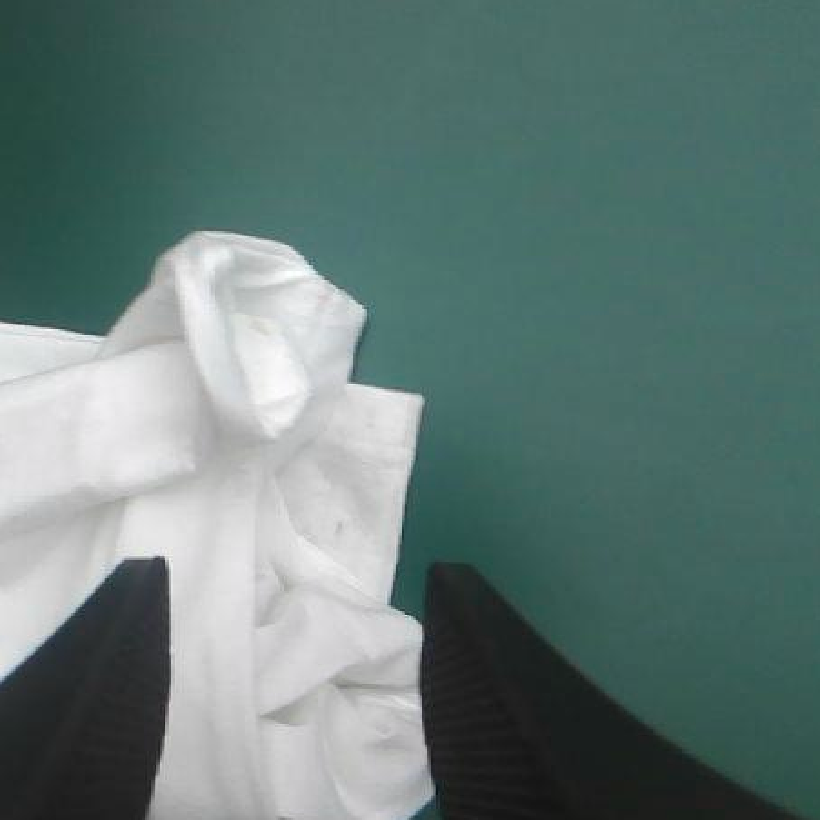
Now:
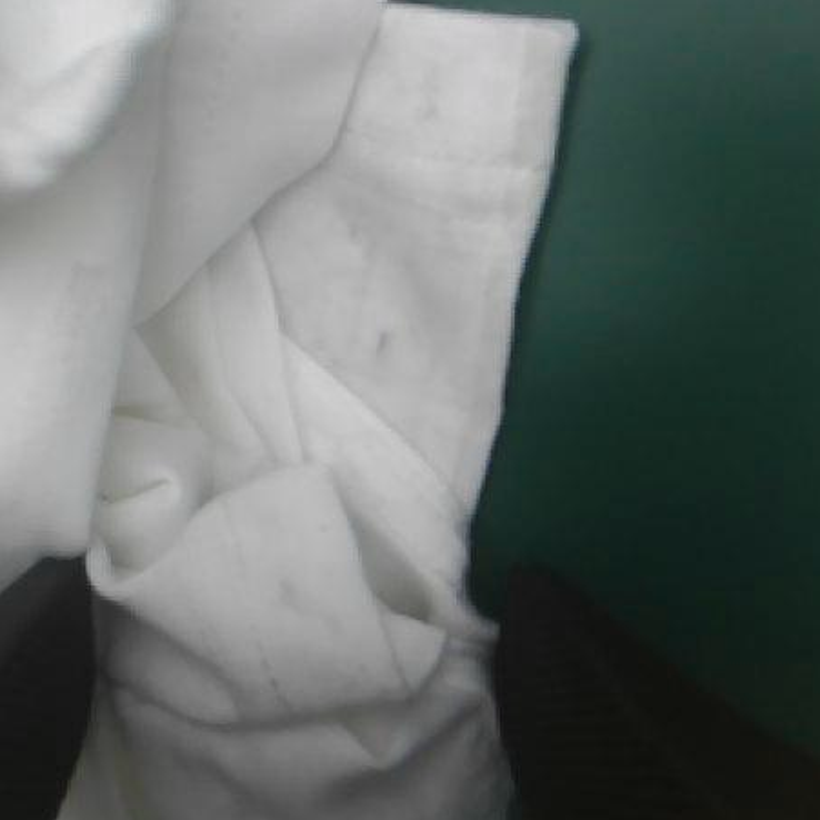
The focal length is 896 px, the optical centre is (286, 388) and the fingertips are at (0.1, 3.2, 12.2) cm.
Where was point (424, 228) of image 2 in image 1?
[365, 472]
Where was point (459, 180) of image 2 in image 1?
[382, 452]
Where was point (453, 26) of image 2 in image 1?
[379, 393]
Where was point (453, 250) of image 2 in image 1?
[378, 481]
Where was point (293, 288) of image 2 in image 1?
[294, 502]
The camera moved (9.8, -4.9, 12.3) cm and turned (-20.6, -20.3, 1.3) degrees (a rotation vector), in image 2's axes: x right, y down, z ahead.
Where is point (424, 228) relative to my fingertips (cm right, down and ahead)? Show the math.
Same point in image 1: (365, 472)
Lens distortion: small
Without the rotation = (365, 472) rotated by (20.6, 20.3, -1.3) degrees = (721, 125)
Parallax in x = 721 - 424 = 297 px
Pixels from centre = 721 - 286 = 435 px
Depth = (focal length * move right - pixels from centre * move ahead) / parallax = (896 * 9.8 - 435 * 12.3) / 297 = (8780.8 - 5350.5) / 297 = 3430.3 / 297 = 11.5 cm
Right of the camera = (x - centre x) * depth / focal length = (424 - 286) * 11.5 / 896 = 1.8 cm
Down from the camera = (y - centre y) * depth / focal length = (228 - 388) * 11.5 / 896 = -2.1 cm
Offset = (right, down, depth) - fingertips = (1.8, -2.1, 11.5) - (0.1, 3.2, 12.2) = (1.7, -5.3, -0.7) cm
Between the fingers? no
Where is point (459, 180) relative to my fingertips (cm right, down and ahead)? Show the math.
Same point in image 1: (382, 452)
Lens distortion: small
Without the rotation = (382, 452) rotated by (20.6, 20.3, -1.3) degrees = (745, 100)
Parallax in x = 745 - 459 = 286 px
Pixels from centre = 745 - 286 = 459 px
Depth = (focal length * move right - pixels from centre * move ahead) / parallax = (896 * 9.8 - 459 * 12.3) / 286 = (8780.8 - 5645.7) / 286 = 3135.1 / 286 = 11.0 cm
Right of the camera = (x - centre x) * depth / focal length = (459 - 286) * 11.0 / 896 = 2.1 cm
Down from the camera = (y - centre y) * depth / focal length = (180 - 388) * 11.0 / 896 = -2.6 cm
Offset = (right, down, depth) - fingertips = (2.1, -2.6, 11.0) - (0.1, 3.2, 12.2) = (2.0, -5.8, -1.2) cm
Between the fingers? no
